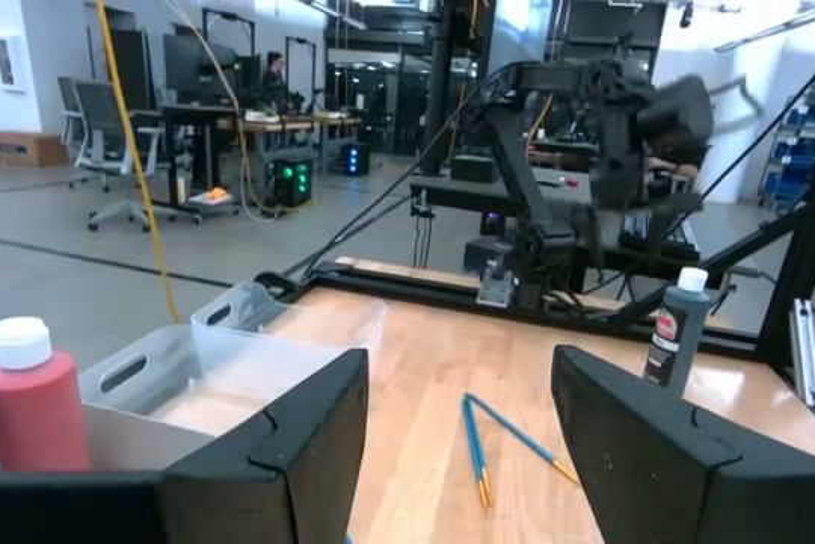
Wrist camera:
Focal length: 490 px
Q: What is the depth value of the pink-red bottle?
A: 0.296 m
Q: What is the depth value of the white cap at x=20, y=333?
A: 0.295 m
Q: For alignment with the pink-red bottle, what lateral step should the arm take?
A: Left 0.244 m
Q: up/down in my cam frame to face the pink-red bottle
A: Down
Q: For alignment with the white cap at x=20, y=333, is a left correction of the hand required?
A: Yes
